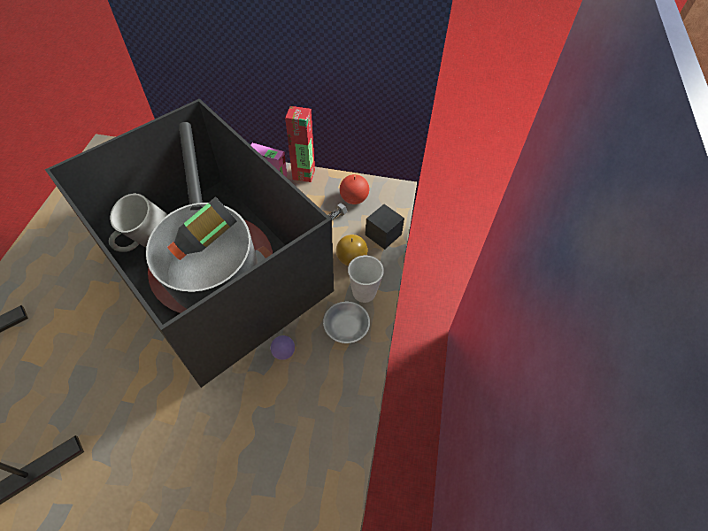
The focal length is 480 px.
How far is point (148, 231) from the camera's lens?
890 mm

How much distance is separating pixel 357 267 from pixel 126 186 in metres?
0.48

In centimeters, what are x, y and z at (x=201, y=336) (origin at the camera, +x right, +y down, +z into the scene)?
(-23.1, 10.8, 72.0)

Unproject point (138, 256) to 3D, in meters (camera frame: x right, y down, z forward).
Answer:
(-0.441, -0.019, 0.974)

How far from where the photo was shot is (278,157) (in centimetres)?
104.6

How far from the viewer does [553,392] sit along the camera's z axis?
590 millimetres

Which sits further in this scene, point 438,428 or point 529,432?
point 438,428

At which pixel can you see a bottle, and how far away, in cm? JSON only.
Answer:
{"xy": [202, 229], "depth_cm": 76.6}

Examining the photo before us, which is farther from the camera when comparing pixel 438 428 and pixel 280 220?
pixel 438 428

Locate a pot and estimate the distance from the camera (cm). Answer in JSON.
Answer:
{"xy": [206, 261], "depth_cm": 87.4}

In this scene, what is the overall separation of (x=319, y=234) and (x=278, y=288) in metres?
0.11

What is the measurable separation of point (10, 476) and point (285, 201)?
0.61 metres

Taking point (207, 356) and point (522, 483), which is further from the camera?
point (207, 356)

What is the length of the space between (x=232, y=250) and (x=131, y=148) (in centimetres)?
26.8

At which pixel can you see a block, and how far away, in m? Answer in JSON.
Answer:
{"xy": [384, 226], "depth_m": 0.963}

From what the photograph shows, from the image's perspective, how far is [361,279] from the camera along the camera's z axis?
3.075ft

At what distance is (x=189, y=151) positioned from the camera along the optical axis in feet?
2.81

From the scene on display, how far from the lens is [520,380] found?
0.73 m

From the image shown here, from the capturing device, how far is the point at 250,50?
120.5 cm

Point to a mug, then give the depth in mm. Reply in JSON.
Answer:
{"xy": [131, 218], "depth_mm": 938}

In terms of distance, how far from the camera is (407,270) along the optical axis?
1835mm
